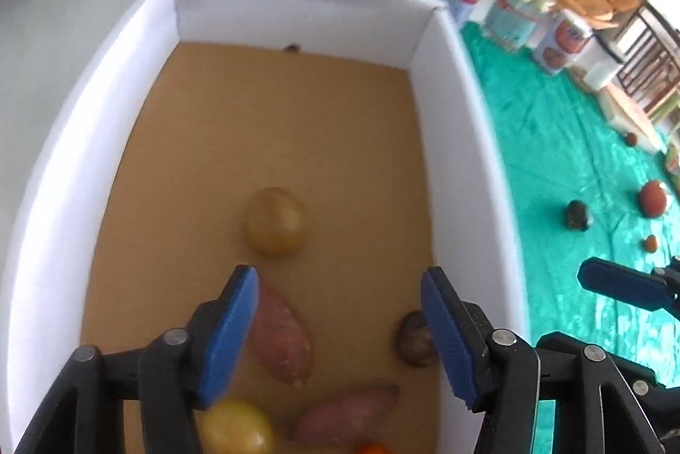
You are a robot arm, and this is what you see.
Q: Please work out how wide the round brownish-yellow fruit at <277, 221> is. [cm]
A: Around 4.7 cm
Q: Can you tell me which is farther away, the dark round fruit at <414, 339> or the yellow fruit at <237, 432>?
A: The dark round fruit
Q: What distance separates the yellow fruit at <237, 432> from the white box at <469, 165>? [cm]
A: Around 23.3 cm
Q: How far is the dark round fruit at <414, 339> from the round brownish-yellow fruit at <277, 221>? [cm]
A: Around 12.6 cm
